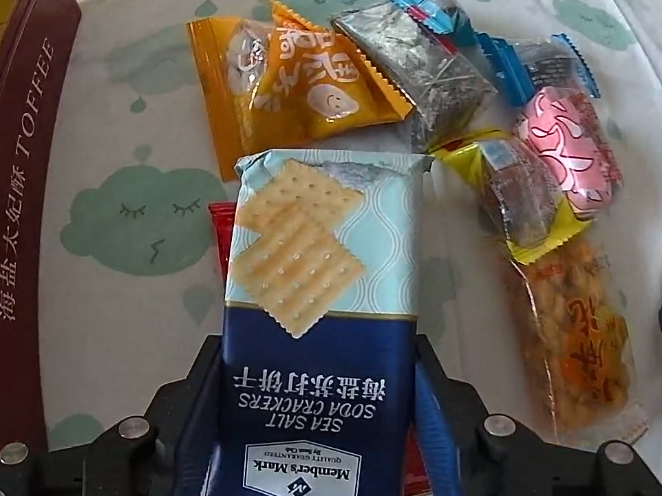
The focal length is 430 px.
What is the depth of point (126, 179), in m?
0.152
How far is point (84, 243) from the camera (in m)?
0.143
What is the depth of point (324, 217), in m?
0.118
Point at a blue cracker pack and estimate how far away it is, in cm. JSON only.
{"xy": [314, 420], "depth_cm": 9.9}
